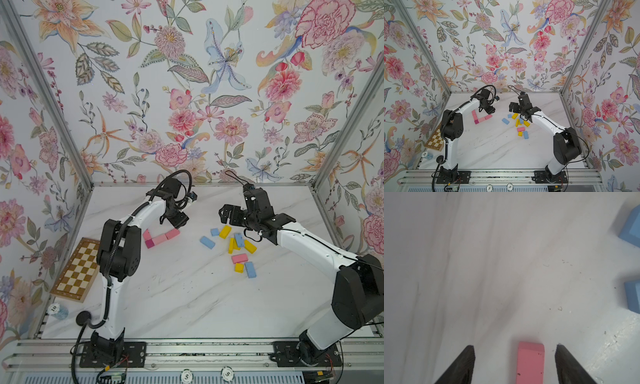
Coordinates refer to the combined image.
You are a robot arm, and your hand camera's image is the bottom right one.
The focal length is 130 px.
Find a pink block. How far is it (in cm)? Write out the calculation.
Location: (530, 369)
Edges: (516, 370), (543, 372)
Size in the image = √((543 − 516)² + (372 − 370)²) = 27 px
Actual size ≈ 2.8 cm
Distance from the camera = focal length × actual size ÷ size in the image = 130 × 2.8 ÷ 27 = 13.5 cm
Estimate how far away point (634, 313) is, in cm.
13.4
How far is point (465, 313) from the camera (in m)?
0.160
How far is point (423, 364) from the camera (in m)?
0.170
